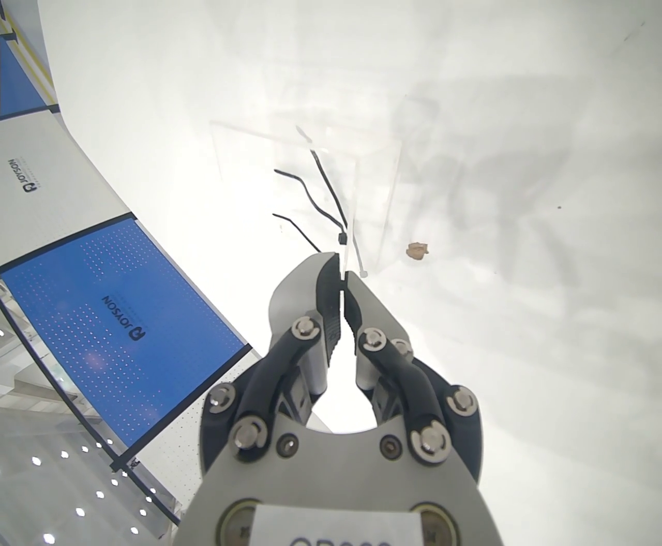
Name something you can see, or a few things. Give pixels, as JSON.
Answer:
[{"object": "clear tray", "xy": [377, 169]}, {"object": "black zip tie", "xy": [342, 239]}]

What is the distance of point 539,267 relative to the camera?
11.5 cm

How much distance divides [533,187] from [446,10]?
0.256 feet

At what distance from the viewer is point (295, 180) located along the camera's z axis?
0.561ft

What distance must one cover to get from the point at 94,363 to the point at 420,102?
2.06 m

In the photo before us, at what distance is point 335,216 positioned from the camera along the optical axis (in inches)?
6.62

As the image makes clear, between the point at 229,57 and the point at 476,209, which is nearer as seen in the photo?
the point at 476,209

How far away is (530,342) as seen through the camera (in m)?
0.14

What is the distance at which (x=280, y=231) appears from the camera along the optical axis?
208 mm

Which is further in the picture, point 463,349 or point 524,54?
point 463,349

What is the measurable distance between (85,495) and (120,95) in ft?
20.26

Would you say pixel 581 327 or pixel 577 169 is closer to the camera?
pixel 577 169

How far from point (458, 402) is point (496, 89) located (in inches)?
4.51

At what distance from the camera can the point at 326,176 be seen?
0.511ft

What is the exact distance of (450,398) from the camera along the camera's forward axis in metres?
0.07

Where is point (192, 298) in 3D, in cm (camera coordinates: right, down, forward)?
(-108.9, 19.1, 183.3)

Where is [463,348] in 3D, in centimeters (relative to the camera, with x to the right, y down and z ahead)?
(8.5, 5.0, 16.4)

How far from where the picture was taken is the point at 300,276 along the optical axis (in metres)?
0.10
